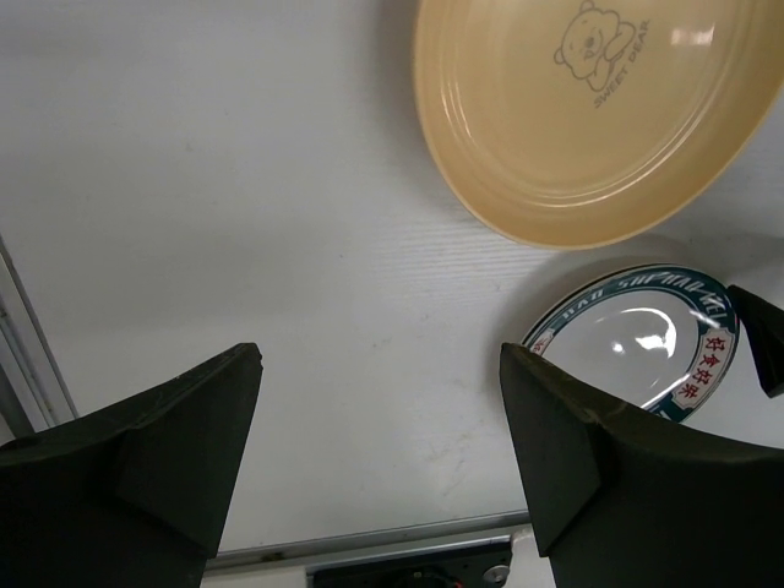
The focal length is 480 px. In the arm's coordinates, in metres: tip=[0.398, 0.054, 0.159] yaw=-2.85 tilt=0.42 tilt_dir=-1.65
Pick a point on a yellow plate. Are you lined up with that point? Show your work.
Yellow plate: pixel (578, 119)
Going straight down, the gripper lands at: (344, 213)
Offset right in the picture ≈ 0.129 m
Offset up in the picture ≈ 0.049 m
Picture right, in the arm's axes = (cos(yaw), sin(yaw)) = (cos(-2.85), sin(-2.85)) = (-0.958, -0.287)
Picture up, in the arm's axes = (-sin(yaw), cos(yaw)) = (0.287, -0.958)
Move = offset right × picture right + offset up × picture up = 0.129 × (-0.958, -0.287) + 0.049 × (0.287, -0.958) = (-0.110, -0.084) m
New position = tip + move = (0.398, 0.054) + (-0.110, -0.084) = (0.288, -0.030) m
Distance to move = √((-0.110)² + (-0.084)²) = 0.138 m
Lined up (within 0.02 m)? 0.138 ≥ 0.02, so no
